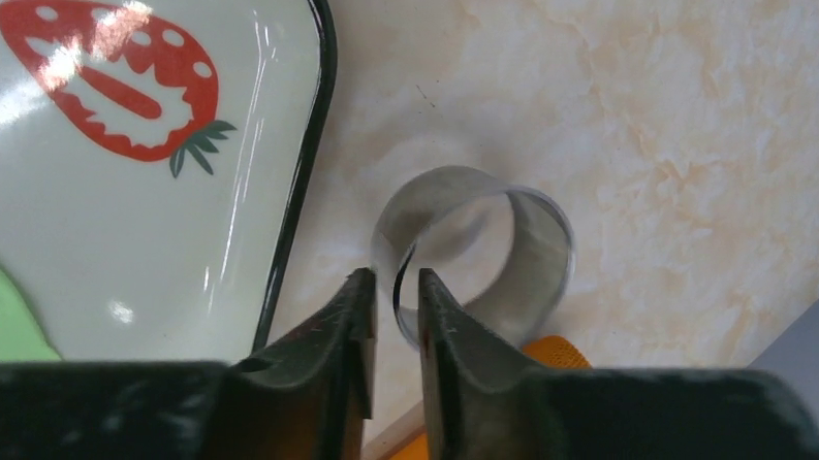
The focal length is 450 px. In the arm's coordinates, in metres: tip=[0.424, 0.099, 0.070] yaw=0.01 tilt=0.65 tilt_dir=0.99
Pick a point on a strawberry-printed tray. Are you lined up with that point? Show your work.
Strawberry-printed tray: pixel (153, 68)
Going straight down, the gripper lands at: (352, 227)
Error right in the image ≈ -0.065 m
Error up in the image ≈ 0.066 m
Image right, in the arm's axes = (cos(yaw), sin(yaw)) = (cos(0.01), sin(0.01)) = (1.000, 0.010)
Image up, in the arm's axes = (-sin(yaw), cos(yaw)) = (-0.010, 1.000)
Move = error right · image right + error up · image up = -0.065 · (1.000, 0.010) + 0.066 · (-0.010, 1.000) = (-0.066, 0.065) m
New position = tip + move = (0.424, 0.099) + (-0.066, 0.065) = (0.358, 0.164) m
Distance to move = √((-0.066)² + 0.065²) = 0.093 m
Lined up (within 0.02 m)? 0.093 ≥ 0.02, so no
